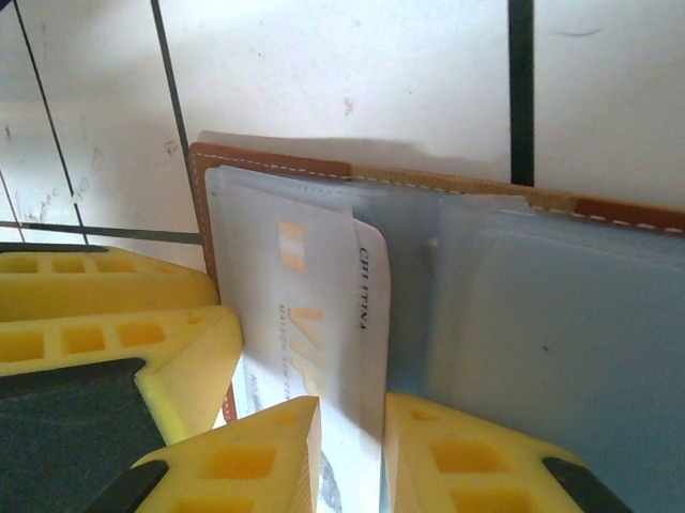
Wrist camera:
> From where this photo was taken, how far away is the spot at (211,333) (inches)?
4
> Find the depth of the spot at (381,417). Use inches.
4
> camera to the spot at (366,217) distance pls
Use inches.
3
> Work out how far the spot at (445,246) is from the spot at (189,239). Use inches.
4
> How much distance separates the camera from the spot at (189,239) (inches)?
6
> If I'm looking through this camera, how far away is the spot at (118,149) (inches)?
6
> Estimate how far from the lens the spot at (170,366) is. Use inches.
4
